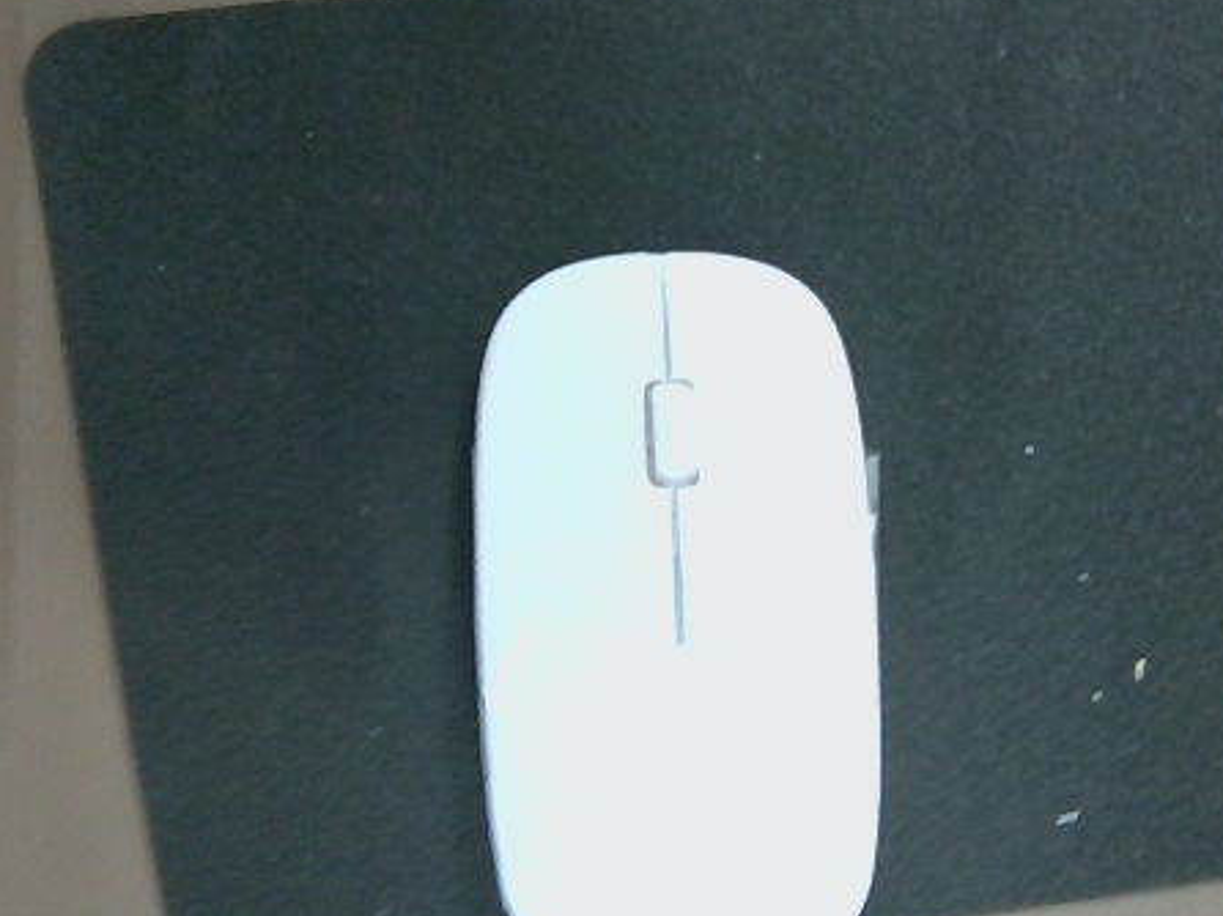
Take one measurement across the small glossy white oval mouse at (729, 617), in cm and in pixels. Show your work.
Actual size ≈ 6.1 cm
Endpoints: (477, 626), (877, 613)
Size in the image = √((877 - 477)² + (626 - 613)²) = 400 px
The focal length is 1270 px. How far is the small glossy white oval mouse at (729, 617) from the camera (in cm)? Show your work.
Depth = focal length · actual size / size in the image = 1270 · 6.1 / 400 = 19.4 cm
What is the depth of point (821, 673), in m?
0.196
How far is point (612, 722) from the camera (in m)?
0.192
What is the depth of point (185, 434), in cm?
19.7
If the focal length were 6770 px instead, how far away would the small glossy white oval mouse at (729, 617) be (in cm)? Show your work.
Depth = focal length · actual size / size in the image = 6770 · 6.1 / 400 = 103.2 cm
